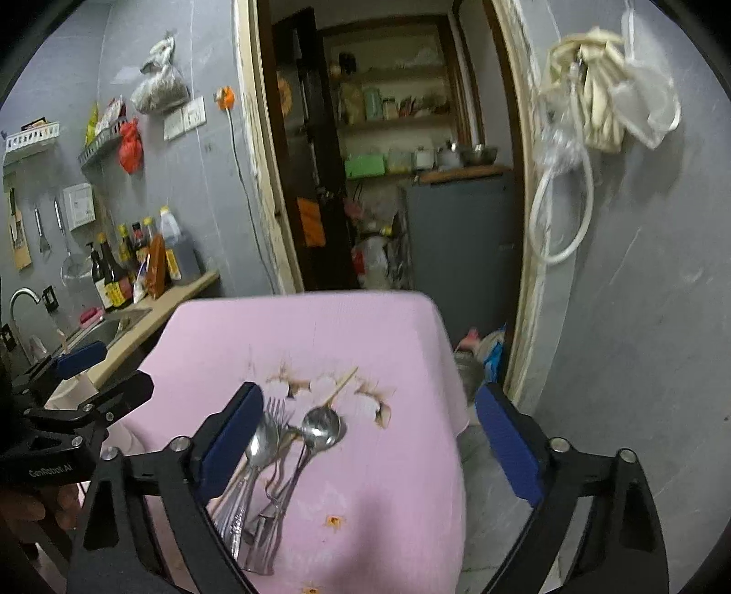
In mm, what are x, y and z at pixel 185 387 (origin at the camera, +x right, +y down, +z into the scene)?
(-268, 116, 339)

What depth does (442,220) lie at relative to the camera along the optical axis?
1.001 meters

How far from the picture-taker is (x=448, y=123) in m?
1.599

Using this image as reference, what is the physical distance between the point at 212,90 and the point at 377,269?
132.2 centimetres

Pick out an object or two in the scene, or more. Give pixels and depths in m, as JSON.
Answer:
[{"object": "oval spoon", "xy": [262, 441], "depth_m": 0.223}]

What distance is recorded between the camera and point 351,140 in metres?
1.742

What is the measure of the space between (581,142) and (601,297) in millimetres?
361

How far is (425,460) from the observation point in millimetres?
217

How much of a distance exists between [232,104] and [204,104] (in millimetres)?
101

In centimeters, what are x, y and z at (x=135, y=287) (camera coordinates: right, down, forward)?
(-76.5, -6.9, 68.9)

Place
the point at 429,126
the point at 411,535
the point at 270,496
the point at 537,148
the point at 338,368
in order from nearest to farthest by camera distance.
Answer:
the point at 411,535 → the point at 270,496 → the point at 338,368 → the point at 537,148 → the point at 429,126

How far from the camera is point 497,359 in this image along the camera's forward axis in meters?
0.994

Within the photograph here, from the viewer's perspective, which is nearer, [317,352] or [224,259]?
[317,352]

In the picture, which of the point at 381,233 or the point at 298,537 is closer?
the point at 298,537

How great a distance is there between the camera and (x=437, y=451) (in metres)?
0.224

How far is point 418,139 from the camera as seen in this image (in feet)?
5.553

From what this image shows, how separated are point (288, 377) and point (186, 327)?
0.852 feet

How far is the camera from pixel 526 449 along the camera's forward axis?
0.212 feet
